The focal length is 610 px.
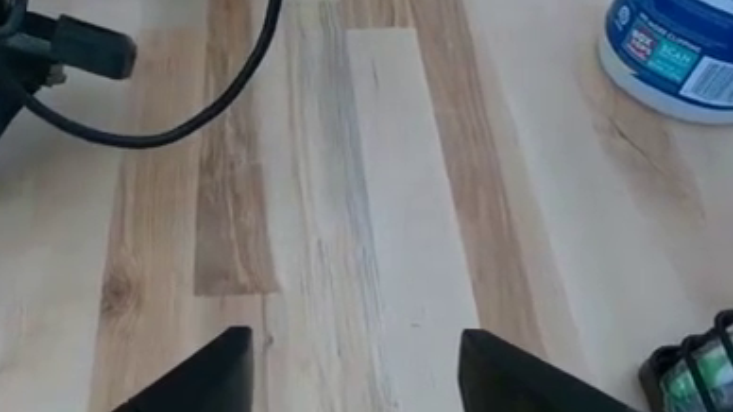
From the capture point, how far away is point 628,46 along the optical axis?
1.203 ft

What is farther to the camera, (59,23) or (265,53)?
(265,53)

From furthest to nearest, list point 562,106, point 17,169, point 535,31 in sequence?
1. point 535,31
2. point 562,106
3. point 17,169

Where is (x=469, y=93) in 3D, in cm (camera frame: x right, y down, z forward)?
(5.9, -6.5, 37.2)

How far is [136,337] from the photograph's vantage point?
0.264 meters

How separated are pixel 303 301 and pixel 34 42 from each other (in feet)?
0.553

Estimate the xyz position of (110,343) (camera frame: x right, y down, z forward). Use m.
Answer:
(-0.115, 0.062, 0.262)

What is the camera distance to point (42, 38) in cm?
26.5

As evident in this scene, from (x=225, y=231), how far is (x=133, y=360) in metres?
0.078

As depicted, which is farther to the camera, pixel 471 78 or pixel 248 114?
pixel 471 78

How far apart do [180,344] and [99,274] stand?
0.056 meters

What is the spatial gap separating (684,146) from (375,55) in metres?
0.183

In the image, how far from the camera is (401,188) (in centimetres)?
32.8

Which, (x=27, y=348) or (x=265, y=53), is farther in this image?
(x=265, y=53)

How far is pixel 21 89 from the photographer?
0.271m

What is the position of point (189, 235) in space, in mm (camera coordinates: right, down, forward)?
(-89, 15, 298)

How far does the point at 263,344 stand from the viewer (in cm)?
26.9

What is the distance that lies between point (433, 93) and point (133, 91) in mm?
176

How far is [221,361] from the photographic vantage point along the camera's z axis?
0.084 meters

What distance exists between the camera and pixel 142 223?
29.9cm

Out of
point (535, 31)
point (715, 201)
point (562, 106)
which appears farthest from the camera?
point (535, 31)

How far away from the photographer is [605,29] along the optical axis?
1.269 ft

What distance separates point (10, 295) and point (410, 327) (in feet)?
0.618
